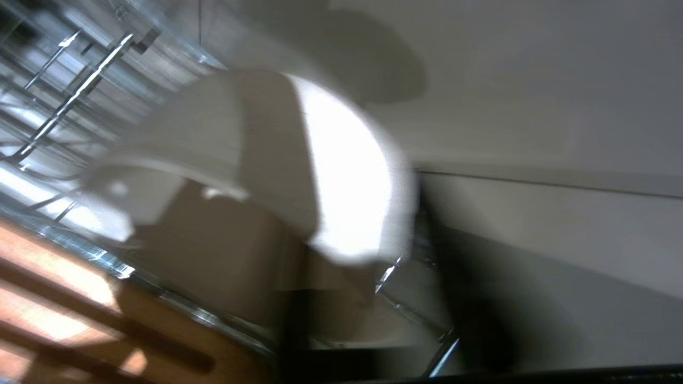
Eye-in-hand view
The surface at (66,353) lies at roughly 123 millimetres from the camera.
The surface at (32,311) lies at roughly 119 millimetres from the camera.
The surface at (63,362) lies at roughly 123 millimetres from the camera.
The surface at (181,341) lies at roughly 135 millimetres from the camera.
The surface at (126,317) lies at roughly 128 millimetres from the camera.
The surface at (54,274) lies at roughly 121 millimetres from the camera.
